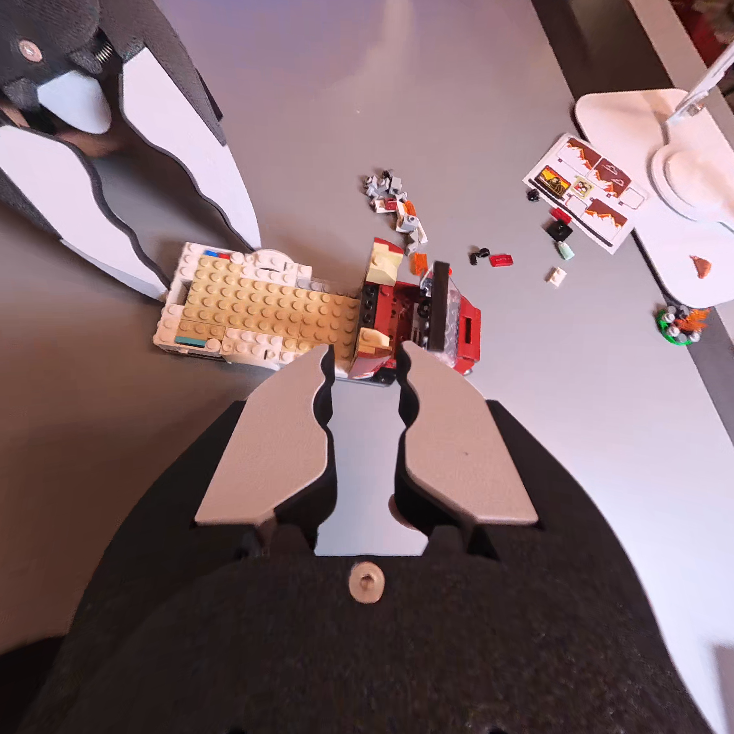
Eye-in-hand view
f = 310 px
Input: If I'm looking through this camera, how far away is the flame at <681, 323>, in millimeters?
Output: 241 millimeters.
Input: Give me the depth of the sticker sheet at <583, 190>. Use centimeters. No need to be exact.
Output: 27 centimeters.
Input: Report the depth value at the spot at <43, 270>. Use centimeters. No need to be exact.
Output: 18 centimeters.
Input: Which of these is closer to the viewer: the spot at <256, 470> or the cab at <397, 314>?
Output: The spot at <256, 470>.
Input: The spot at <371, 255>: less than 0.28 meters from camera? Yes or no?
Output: Yes.
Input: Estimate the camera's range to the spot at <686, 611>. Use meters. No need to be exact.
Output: 0.20 meters.
